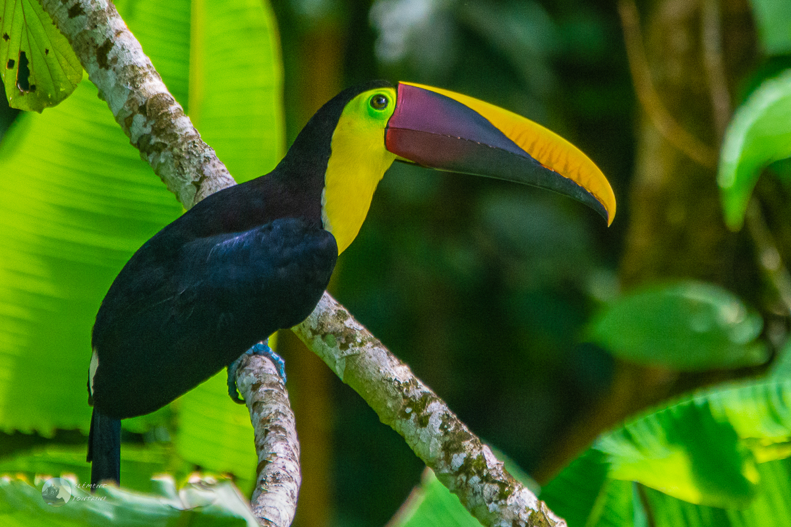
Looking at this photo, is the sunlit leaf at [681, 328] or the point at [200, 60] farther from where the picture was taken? the sunlit leaf at [681, 328]
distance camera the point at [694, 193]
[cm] around 126.4 cm
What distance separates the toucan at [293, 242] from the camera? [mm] around 766 mm
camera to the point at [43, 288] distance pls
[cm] around 88.6 cm
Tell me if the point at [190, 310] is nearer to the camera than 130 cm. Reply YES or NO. YES
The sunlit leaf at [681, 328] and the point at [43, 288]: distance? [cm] around 58.2 cm
